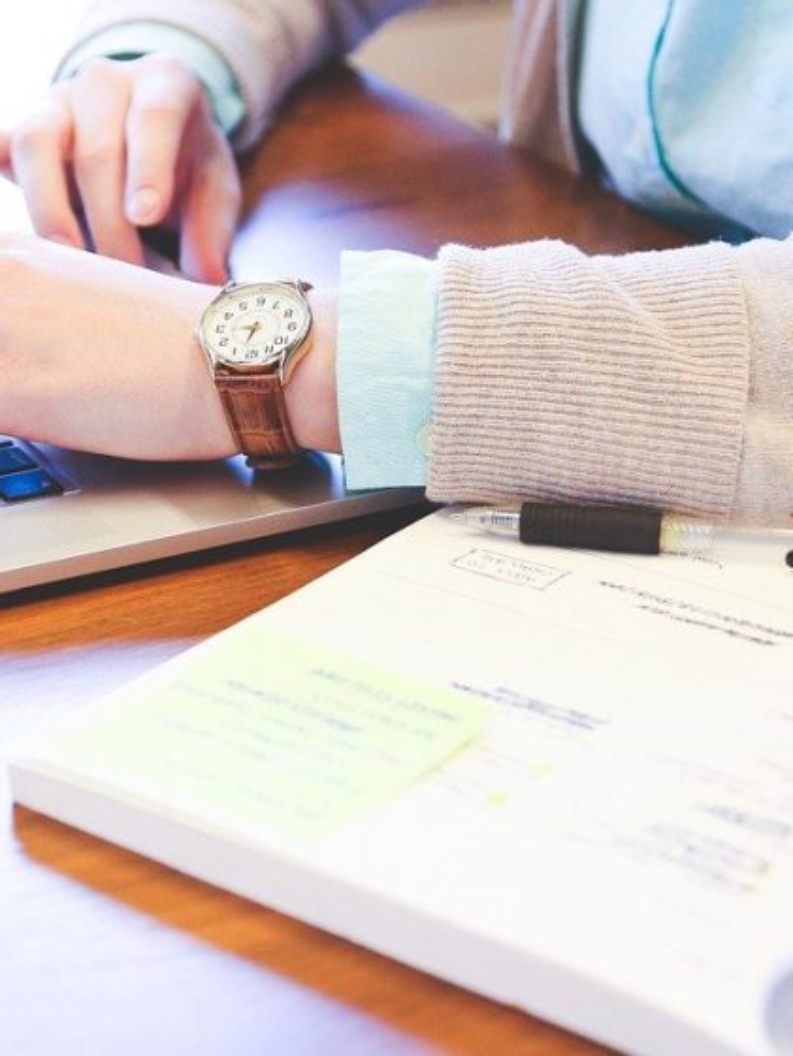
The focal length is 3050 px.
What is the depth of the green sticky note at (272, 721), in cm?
72.5
